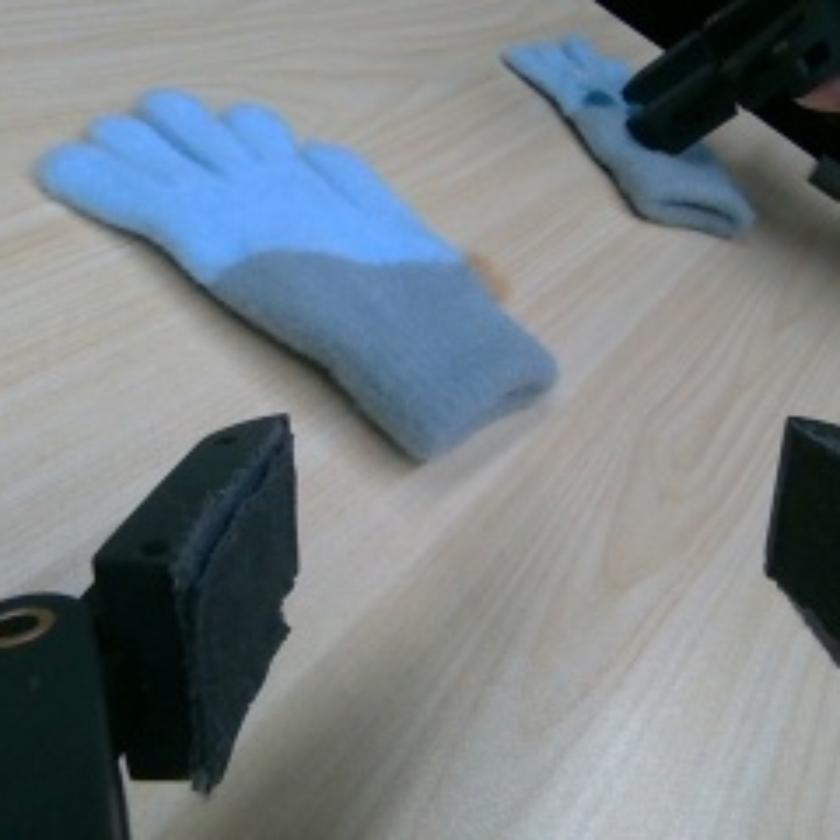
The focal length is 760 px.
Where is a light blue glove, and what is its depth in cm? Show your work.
Pixel: (274, 218)
Opposite edges: (125, 117), (521, 404)
Apparent size = sqrt((521 - 125)**2 + (404 - 117)**2) = 489 px
True size ~ 13.1 cm
Depth = focal length * true size / apparent size = 760 * 13.1 / 489 = 20.4 cm
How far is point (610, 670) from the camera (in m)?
0.163
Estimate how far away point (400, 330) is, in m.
0.177
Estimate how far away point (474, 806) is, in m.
0.134
